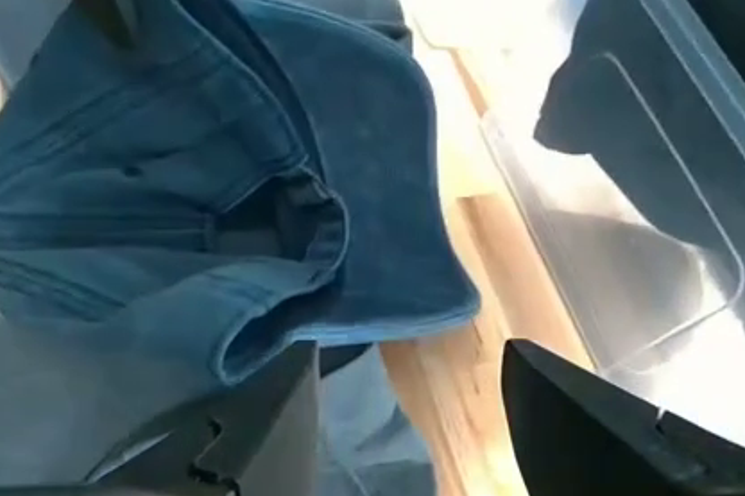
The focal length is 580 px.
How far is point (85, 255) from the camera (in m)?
0.225
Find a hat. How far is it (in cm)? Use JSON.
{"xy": [205, 226], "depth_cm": 26.0}
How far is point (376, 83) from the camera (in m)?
0.287
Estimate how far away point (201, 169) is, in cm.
24.9
